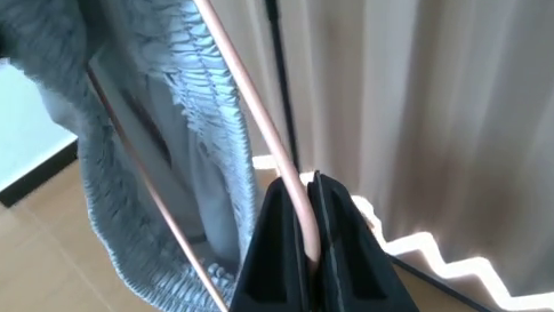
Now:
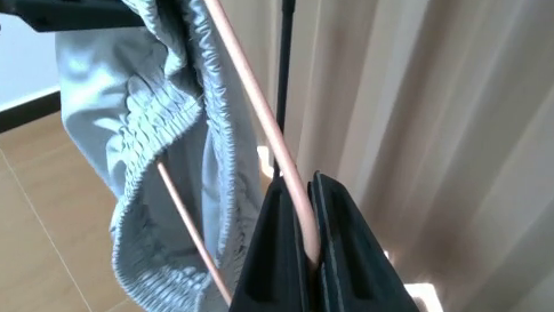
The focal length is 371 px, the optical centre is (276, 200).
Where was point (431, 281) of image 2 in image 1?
[482, 255]
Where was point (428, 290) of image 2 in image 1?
[482, 265]
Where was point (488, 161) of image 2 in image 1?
[522, 124]
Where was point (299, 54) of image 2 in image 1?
[295, 54]
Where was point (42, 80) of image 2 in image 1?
[54, 135]
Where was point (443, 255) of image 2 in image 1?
[491, 228]
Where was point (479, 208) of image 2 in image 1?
[521, 174]
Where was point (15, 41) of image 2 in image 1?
[20, 105]
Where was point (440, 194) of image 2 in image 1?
[475, 168]
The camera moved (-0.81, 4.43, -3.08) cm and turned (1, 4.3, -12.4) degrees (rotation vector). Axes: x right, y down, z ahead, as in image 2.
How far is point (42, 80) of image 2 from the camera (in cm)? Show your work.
Match in image 1: (54, 135)
Lens distortion: small
Corrected for the turn = (54, 135) rotated by (-1, -4.3, 12.4) degrees = (35, 87)
Parallax in x = 35 - 42 = -7 px, too small to triangulate
Depth by eye ~ 156.8 cm
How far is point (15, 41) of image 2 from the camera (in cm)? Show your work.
Match in image 1: (20, 105)
Lens distortion: small
Corrected for the turn = (20, 105) rotated by (-1, -4.3, 12.4) degrees = (6, 49)
Parallax in x = 6 - 15 = -9 px, too small to triangulate
Depth by eye ~ 141.6 cm
